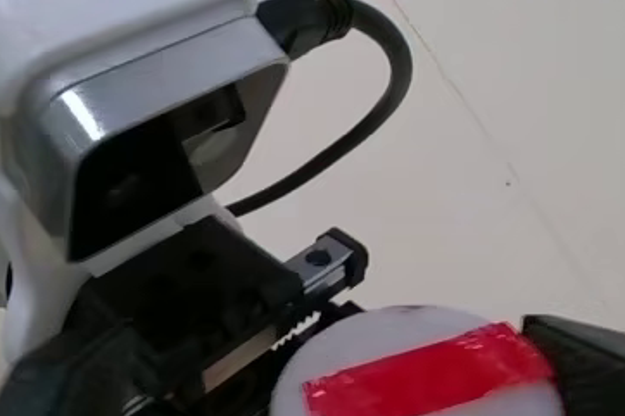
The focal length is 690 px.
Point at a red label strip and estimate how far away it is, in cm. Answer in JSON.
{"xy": [446, 375], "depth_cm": 8.9}
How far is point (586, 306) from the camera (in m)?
0.338
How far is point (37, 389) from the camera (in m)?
0.073
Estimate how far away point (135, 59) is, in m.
0.097
